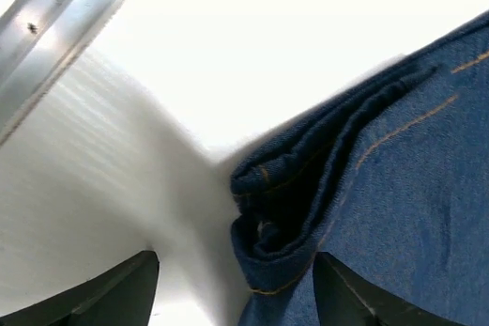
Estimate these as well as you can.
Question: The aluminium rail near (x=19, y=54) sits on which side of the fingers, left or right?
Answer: left

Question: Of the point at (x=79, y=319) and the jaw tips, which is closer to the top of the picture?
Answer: the jaw tips

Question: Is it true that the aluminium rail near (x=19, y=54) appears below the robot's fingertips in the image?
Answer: no

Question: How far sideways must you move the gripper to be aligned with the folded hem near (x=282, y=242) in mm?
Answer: right 20

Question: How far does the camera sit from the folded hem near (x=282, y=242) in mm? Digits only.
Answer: 153

